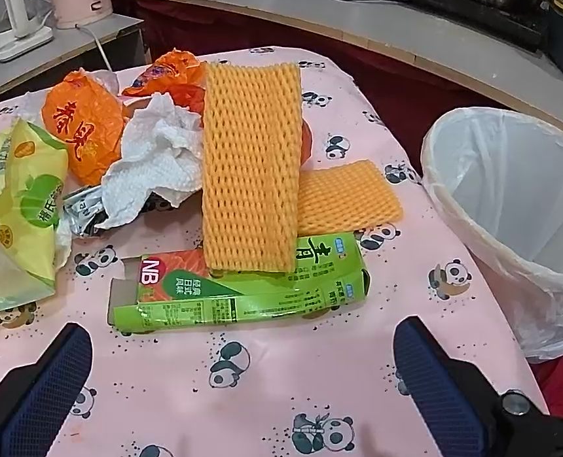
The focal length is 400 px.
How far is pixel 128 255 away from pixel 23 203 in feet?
0.30

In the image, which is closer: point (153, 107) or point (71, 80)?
point (153, 107)

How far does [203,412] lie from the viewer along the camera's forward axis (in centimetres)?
21.7

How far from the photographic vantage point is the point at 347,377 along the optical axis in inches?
9.13

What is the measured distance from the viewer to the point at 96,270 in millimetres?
283

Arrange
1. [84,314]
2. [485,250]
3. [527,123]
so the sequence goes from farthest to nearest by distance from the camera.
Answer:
[527,123] > [485,250] > [84,314]

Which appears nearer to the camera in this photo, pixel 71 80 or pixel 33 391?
pixel 33 391

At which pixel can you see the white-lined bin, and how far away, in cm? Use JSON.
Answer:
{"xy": [533, 216], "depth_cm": 46.0}

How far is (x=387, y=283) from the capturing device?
0.903ft

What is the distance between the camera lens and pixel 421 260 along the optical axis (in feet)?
0.94

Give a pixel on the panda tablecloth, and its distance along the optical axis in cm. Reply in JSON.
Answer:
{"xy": [173, 411], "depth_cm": 21.5}

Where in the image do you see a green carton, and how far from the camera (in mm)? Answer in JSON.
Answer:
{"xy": [238, 291], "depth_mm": 253}

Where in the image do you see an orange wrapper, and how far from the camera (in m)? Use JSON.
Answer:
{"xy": [81, 125], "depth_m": 0.322}

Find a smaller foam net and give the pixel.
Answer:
[345, 200]

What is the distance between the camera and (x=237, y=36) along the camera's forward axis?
706 mm

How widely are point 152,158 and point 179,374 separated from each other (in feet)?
0.46

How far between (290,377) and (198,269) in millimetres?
93

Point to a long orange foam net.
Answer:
(248, 169)

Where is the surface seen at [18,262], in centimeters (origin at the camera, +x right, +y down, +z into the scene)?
(-18.0, 2.6, 23.5)

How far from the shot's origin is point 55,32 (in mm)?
742

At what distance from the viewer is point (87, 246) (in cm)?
29.9

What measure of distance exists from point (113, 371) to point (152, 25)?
0.91m

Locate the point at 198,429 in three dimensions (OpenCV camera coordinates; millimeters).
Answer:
(-45, 117, 208)
